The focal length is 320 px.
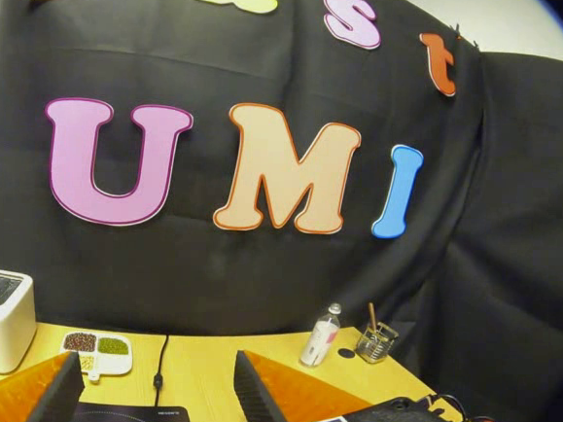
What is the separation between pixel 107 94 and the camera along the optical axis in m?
0.50

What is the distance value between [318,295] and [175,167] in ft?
1.73

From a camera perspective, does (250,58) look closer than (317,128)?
Yes

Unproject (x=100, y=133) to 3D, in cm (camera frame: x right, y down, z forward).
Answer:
(-33.5, -17.7, 50.6)

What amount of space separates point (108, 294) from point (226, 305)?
0.911ft

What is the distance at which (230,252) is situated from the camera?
66.9 centimetres

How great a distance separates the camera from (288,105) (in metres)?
0.65

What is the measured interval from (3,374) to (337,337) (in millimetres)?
826

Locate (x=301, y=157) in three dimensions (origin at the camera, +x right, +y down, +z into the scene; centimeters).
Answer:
(5.0, -13.3, 68.4)

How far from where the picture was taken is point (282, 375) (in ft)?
0.38

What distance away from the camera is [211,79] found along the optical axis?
1.884 feet

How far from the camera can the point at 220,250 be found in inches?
25.89

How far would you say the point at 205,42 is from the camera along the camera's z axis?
557 mm

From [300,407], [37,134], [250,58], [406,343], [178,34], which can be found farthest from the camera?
[406,343]

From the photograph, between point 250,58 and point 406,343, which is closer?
point 250,58

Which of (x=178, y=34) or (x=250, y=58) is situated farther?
(x=250, y=58)

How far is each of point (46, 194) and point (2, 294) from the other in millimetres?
250

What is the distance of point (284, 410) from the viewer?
8.8 cm

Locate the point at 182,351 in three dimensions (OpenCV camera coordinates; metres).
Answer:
(-0.193, 0.352, 0.593)

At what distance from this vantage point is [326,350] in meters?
0.65

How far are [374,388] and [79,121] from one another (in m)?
0.92

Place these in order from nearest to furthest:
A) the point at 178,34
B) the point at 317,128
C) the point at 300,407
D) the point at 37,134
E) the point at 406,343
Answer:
the point at 300,407
the point at 37,134
the point at 178,34
the point at 317,128
the point at 406,343

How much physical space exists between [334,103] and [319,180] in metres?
0.21
